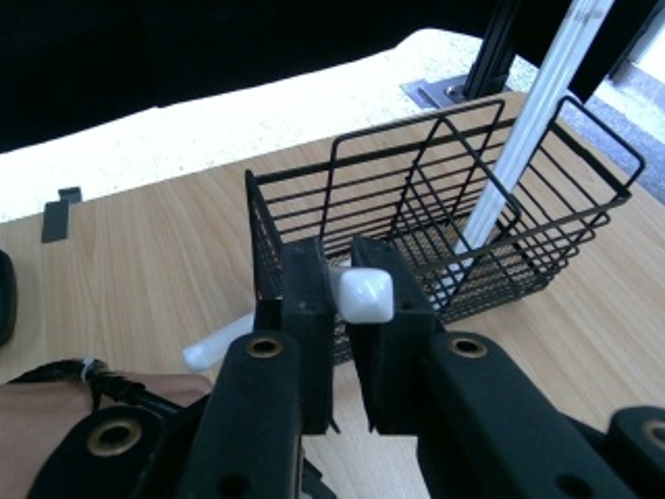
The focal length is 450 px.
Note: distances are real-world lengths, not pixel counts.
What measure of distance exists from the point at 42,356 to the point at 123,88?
95.0 cm

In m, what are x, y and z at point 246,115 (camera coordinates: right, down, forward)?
(-0.282, -0.436, 1.451)

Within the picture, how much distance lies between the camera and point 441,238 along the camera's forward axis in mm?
387

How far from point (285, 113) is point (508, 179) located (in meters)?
1.272

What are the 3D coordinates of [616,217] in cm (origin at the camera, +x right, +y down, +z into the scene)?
(25.5, -2.9, 42.8)

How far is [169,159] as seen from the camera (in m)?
1.312

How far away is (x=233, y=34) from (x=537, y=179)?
0.920m

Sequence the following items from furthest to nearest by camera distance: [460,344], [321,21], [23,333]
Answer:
1. [321,21]
2. [23,333]
3. [460,344]

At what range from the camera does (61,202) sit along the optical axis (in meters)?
0.386

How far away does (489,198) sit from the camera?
0.958 feet

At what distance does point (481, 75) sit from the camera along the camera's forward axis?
1.456 metres

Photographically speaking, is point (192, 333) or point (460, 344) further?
point (192, 333)

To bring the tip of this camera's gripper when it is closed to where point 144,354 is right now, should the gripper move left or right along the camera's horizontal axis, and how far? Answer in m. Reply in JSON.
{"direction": "left", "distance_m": 0.134}

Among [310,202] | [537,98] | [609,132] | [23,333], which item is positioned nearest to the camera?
[609,132]

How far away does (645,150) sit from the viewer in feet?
4.904

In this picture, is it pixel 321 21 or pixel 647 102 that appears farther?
pixel 647 102

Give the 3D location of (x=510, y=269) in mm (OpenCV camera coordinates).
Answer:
(139, 16, 368)

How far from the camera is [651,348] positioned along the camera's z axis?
0.350m

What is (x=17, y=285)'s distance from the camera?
1.099 feet

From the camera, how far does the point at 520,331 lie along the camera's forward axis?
0.349 metres

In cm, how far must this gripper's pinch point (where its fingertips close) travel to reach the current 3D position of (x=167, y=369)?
24.0

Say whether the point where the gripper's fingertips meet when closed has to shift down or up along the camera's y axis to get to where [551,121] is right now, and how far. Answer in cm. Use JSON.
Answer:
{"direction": "up", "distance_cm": 8.7}

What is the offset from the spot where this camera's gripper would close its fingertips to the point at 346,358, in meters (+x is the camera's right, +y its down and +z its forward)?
(0.009, 0.070, 0.206)

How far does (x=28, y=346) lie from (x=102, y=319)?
0.176 ft

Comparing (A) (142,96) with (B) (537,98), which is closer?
(B) (537,98)

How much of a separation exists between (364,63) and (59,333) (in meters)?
1.574
